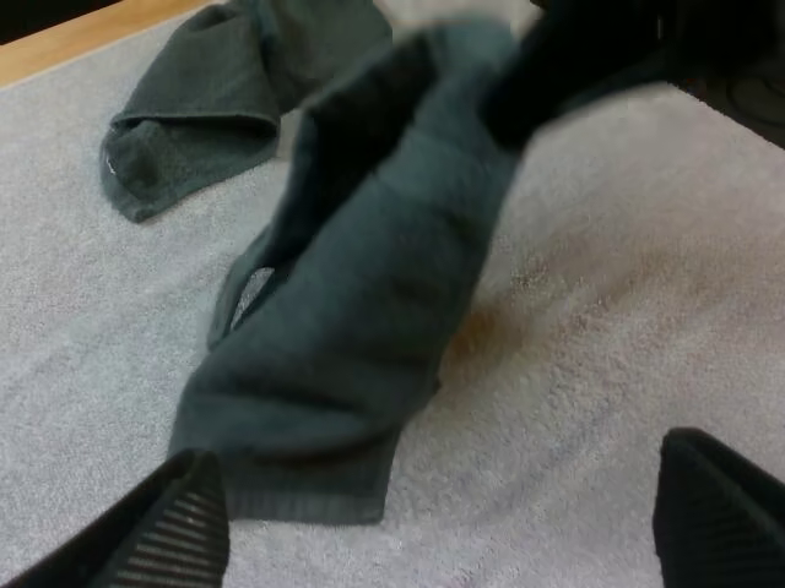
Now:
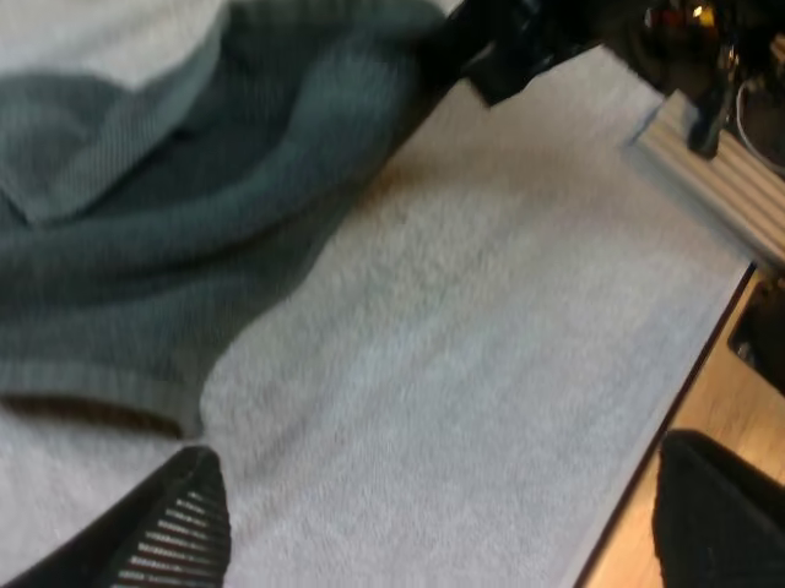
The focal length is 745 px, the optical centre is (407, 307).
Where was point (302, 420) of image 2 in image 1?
[496, 504]
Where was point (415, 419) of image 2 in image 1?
[603, 506]
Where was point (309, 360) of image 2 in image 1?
[501, 451]
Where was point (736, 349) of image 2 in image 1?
out of view
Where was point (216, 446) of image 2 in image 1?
[423, 525]
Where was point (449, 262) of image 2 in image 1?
[630, 360]
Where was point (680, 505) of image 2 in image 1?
on the gripper
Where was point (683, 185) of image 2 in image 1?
out of view
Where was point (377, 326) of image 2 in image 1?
[562, 420]
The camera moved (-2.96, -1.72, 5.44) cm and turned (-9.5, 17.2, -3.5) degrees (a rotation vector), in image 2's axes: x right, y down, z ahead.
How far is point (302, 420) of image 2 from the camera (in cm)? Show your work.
Same point in image 1: (496, 504)
Lens distortion: small
Without the rotation = (496, 504) rotated by (9.5, -17.2, 3.5) degrees = (262, 375)
Shift in y = 375 - 420 = -45 px
Pixels from centre = 375 - 307 = 68 px
Depth = (focal length · move down - pixels from centre · move ahead) / shift = (745 · (-1.72) - 68 · 5.44) / (-45) = (-1281.4 - 369.92) / (-45) = -1651.32 / (-45) = 36.7 cm
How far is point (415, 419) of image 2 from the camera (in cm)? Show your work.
Same point in image 1: (603, 506)
Lens distortion: small
Without the rotation = (603, 506) rotated by (9.5, -17.2, 3.5) degrees = (364, 378)
Shift in x = 364 - 415 = -51 px
Pixels from centre = 364 - 407 = -43 px
Depth = (focal length · move right - pixels from centre · move ahead) / shift = (745 · (-2.96) - (-43) · 5.44) / (-51) = (-2205.2 - (-233.92)) / (-51) = -1971.28 / (-51) = 38.7 cm
